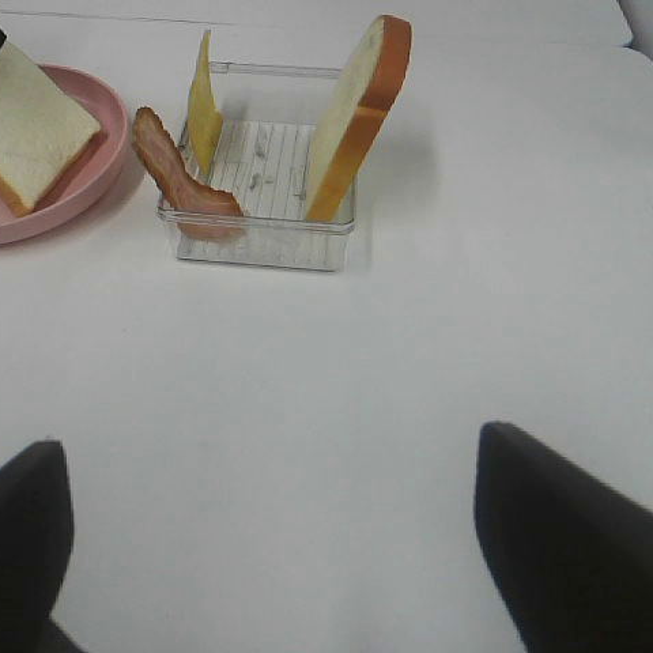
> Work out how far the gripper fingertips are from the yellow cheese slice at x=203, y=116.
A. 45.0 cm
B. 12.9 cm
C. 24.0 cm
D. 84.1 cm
A
